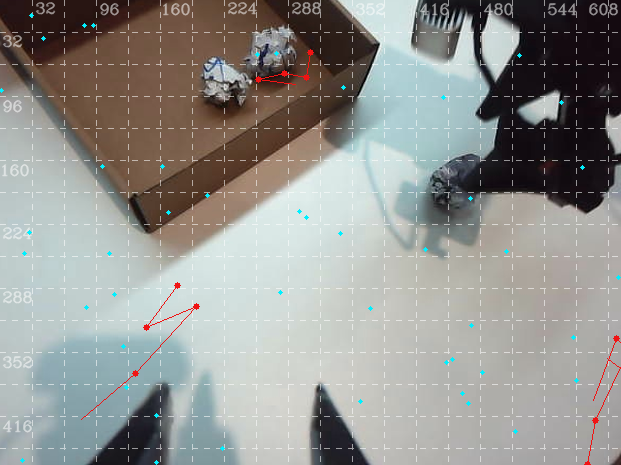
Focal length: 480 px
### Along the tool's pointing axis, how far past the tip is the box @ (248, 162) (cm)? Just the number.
26.2

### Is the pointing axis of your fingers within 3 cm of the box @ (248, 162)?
No.

